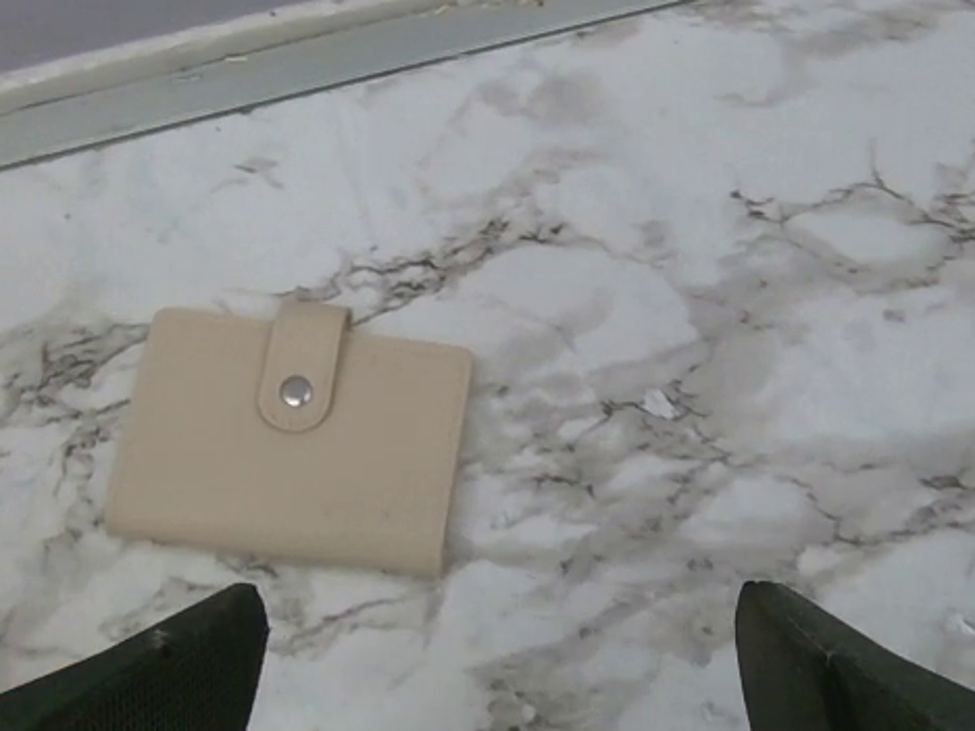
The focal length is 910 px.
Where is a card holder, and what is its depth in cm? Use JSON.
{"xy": [292, 421], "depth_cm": 28.1}
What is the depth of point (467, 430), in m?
0.30
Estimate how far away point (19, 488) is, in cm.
28.8
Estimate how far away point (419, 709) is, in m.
0.28
